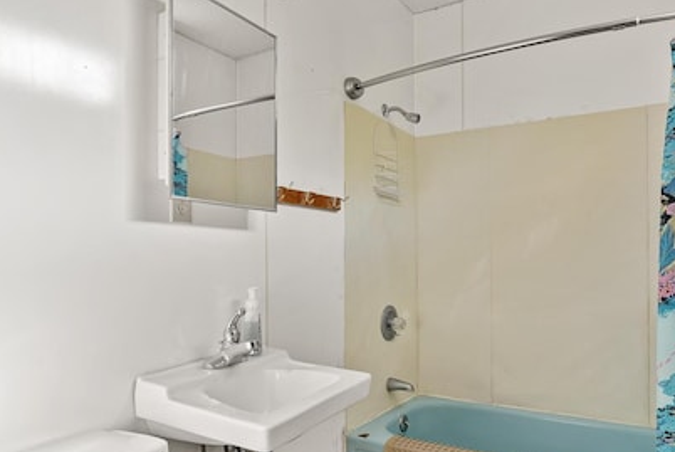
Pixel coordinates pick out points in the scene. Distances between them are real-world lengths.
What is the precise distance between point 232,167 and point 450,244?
144 centimetres

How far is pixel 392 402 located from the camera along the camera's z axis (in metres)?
2.37

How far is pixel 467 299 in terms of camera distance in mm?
2539

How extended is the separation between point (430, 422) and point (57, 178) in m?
2.02

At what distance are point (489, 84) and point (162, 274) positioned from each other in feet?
6.48

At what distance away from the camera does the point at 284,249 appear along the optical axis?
1.77 meters

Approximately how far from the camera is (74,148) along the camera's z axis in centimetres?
118

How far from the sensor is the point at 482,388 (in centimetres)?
246

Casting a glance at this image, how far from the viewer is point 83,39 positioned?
1215mm

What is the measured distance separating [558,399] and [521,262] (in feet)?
2.27

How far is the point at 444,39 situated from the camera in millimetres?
2750

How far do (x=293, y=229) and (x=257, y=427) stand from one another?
912mm

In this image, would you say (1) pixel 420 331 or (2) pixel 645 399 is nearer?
(2) pixel 645 399

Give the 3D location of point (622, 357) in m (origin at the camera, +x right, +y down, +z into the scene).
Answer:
(1.33, 0.61, 2.14)

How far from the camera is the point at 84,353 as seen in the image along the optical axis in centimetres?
115

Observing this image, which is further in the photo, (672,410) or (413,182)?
(413,182)

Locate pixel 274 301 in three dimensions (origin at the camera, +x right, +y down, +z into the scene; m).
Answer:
(-0.22, 0.27, 1.71)

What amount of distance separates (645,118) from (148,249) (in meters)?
2.16

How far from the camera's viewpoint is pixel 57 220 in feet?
3.71

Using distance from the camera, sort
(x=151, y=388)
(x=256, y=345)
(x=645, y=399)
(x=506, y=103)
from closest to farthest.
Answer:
(x=151, y=388) → (x=256, y=345) → (x=645, y=399) → (x=506, y=103)

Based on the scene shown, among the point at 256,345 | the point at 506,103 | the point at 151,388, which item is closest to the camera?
the point at 151,388

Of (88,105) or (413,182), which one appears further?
(413,182)

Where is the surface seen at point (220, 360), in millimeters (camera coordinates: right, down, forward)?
(-331, 387, 1361)
